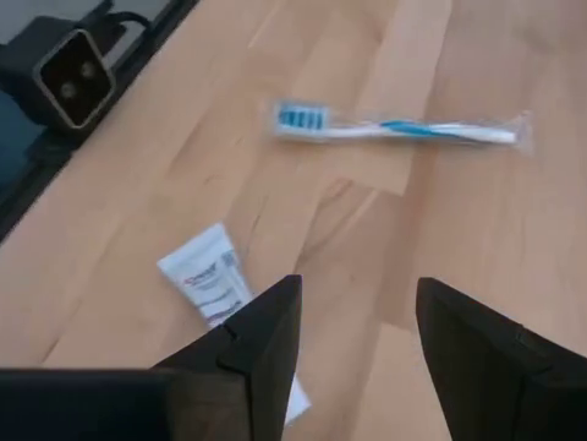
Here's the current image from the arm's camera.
From the camera's perspective, should a hand pushing the white toothpaste tube at (x=201, y=268) sideways away from the gripper start on its left or right side?
=> right
Reading the picture as a north-up map, is the white toothpaste tube at (x=201, y=268) further north than the toothbrush at (x=301, y=116)?
=> no
Numbering them 1 and 2 from the right in this photo, which gets number 1, the white toothpaste tube at (x=201, y=268) or the toothbrush at (x=301, y=116)?
=> the toothbrush
